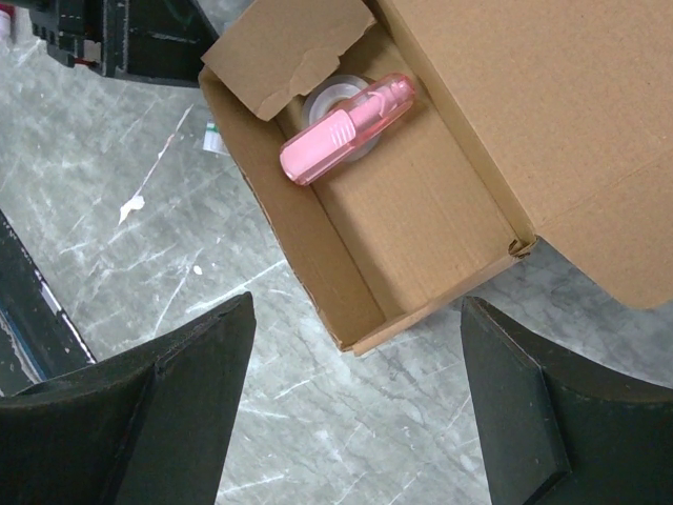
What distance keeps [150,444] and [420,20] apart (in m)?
0.192

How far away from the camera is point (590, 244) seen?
0.161m

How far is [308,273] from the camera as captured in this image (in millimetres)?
249

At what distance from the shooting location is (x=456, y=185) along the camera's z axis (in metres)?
0.242

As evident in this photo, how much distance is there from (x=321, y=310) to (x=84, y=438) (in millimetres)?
174

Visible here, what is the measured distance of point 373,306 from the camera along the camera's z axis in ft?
0.859

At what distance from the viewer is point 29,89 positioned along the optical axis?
42.8cm

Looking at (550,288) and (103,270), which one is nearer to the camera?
(550,288)

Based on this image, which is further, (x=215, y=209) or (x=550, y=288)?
(x=215, y=209)

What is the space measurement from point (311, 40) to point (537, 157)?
13.6 cm

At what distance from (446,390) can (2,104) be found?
1.554 ft

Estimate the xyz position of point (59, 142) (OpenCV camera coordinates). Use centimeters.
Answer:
(-23.6, -9.4, 40.9)

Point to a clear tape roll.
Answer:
[333, 97]

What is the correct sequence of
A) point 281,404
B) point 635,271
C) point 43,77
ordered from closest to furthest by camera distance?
point 635,271, point 281,404, point 43,77

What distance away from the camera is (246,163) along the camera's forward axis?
263 millimetres

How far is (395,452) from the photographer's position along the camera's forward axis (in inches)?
10.41

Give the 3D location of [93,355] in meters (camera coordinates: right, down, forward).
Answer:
(-0.200, 0.085, 0.394)

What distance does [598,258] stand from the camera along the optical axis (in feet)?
0.512
